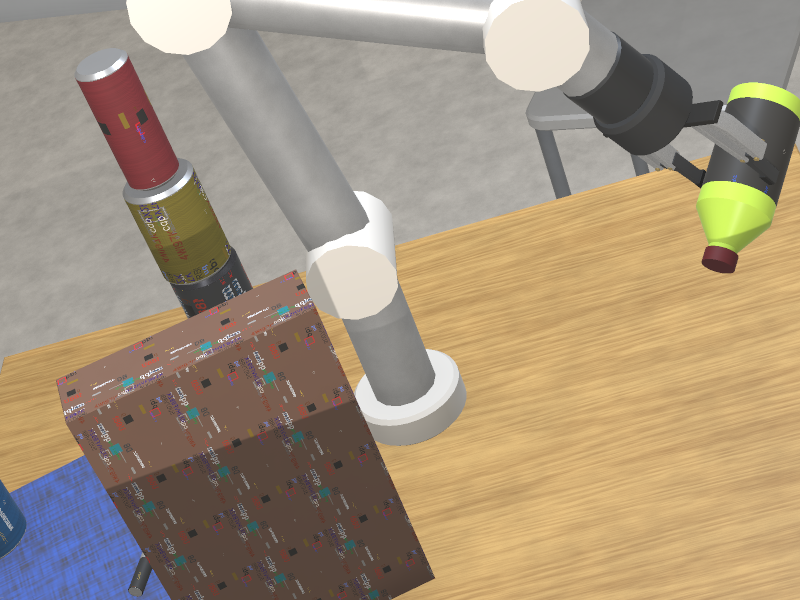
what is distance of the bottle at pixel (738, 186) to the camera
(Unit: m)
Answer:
1.38 m.
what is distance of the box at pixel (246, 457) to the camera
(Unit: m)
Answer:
1.25 m.
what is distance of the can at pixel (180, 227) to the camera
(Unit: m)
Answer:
1.54 m.
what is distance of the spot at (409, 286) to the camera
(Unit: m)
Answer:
1.72 m.
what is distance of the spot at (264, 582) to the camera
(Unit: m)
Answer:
1.32 m.
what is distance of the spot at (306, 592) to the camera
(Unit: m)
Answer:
1.34 m.
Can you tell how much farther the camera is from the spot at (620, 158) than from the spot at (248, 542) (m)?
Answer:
2.07 m.
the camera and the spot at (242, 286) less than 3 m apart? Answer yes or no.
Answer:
Yes.
